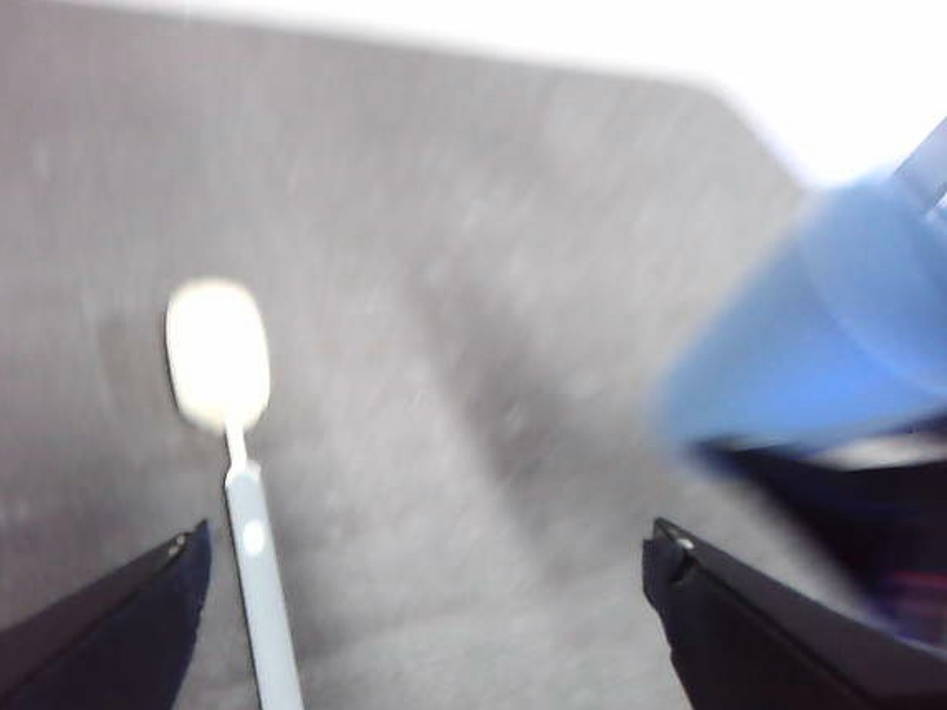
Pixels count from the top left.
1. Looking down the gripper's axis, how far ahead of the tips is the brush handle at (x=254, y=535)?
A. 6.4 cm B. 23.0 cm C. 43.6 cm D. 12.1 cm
B
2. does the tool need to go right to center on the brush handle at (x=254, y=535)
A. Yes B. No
B
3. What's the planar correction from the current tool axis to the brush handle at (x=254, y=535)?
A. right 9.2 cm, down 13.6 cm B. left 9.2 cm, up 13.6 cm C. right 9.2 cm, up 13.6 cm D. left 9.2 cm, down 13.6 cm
D
